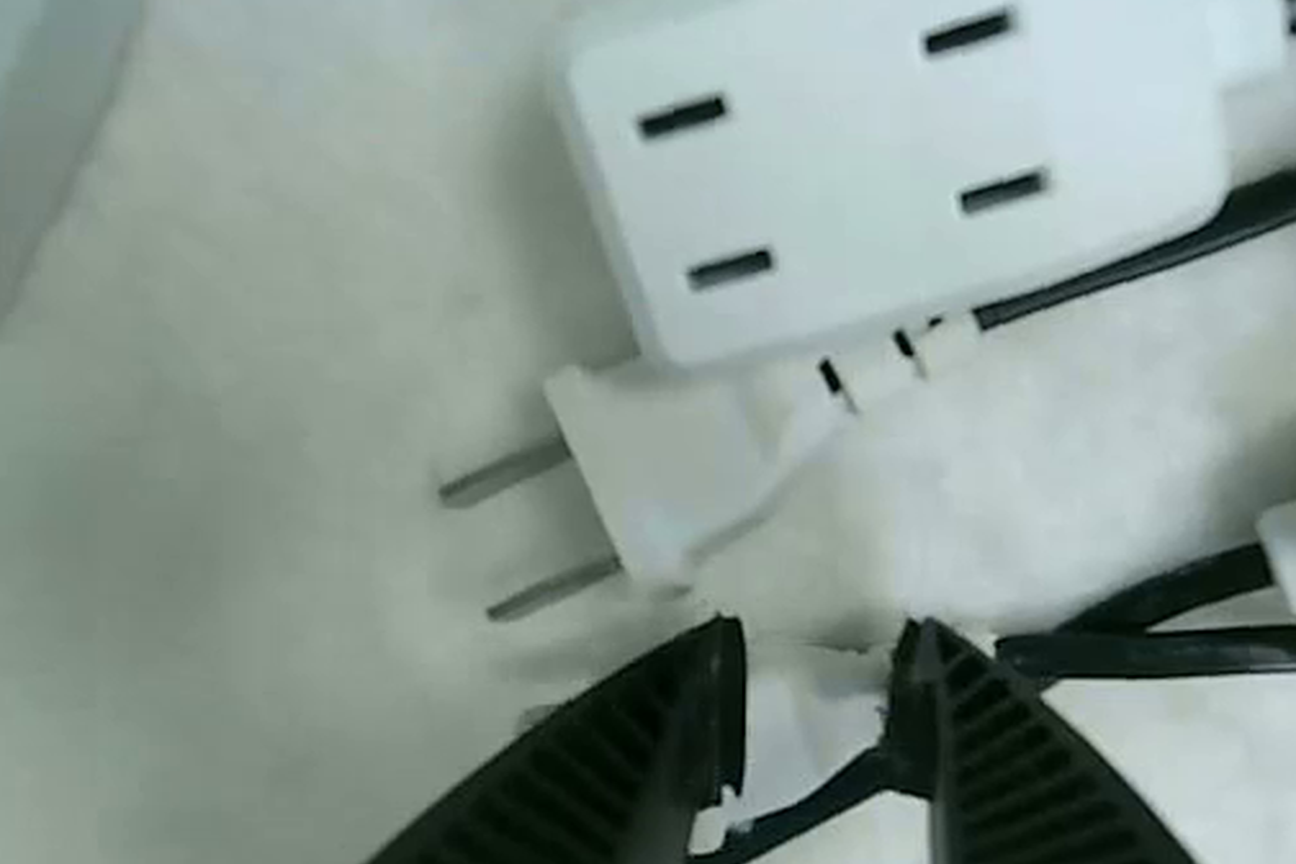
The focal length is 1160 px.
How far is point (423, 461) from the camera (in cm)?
13.5
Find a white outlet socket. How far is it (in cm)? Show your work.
Pixel: (903, 122)
Edges: (596, 217), (1285, 10)
Apparent span = sqrt((1285 - 596)**2 + (217 - 10)**2) = 719 px
Actual span ~ 6.2 cm
Depth = focal length * actual span / apparent span = 1160 * 6.2 / 719 = 10.0 cm
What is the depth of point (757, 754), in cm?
13.9
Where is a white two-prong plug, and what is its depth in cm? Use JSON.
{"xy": [649, 459], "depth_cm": 12.5}
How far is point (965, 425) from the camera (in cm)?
13.1
